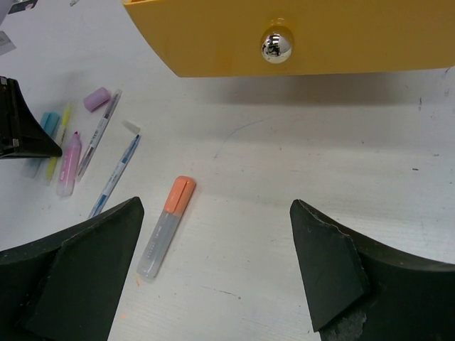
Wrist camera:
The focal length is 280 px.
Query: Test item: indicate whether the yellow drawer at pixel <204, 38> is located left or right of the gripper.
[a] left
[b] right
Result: [a] left
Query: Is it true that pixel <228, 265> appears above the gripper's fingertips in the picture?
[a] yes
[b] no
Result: [b] no
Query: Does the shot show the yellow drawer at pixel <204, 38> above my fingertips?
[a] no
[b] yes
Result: [b] yes
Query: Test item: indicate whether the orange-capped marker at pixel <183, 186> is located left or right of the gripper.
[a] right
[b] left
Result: [b] left
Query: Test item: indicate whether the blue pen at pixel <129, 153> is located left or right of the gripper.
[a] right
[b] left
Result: [b] left
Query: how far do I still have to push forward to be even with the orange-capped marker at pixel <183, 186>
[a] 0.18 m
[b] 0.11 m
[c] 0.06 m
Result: [b] 0.11 m
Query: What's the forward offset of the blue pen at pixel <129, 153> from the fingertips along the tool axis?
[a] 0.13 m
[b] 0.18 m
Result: [b] 0.18 m
